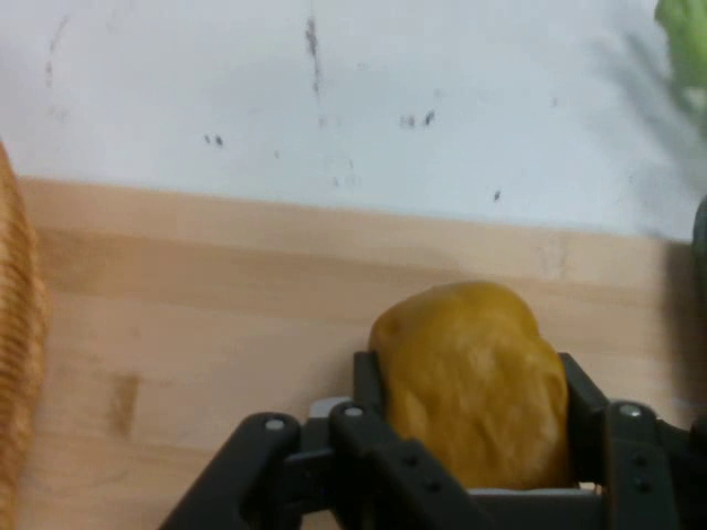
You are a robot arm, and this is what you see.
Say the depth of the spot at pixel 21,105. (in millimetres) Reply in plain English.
The z-distance from the camera to the spot at pixel 21,105 is 294mm.

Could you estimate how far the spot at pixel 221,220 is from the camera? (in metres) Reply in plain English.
From the lens, the spot at pixel 221,220 is about 0.252m away.

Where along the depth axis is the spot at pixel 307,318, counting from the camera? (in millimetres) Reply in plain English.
The spot at pixel 307,318 appears at a camera distance of 237mm.

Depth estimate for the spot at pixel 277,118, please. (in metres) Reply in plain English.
The depth of the spot at pixel 277,118 is 0.290m.

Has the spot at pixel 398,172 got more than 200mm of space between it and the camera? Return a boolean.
true

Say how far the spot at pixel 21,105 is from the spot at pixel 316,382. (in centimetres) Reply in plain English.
Going straight from the spot at pixel 21,105 to the spot at pixel 316,382 covers 18.4cm.

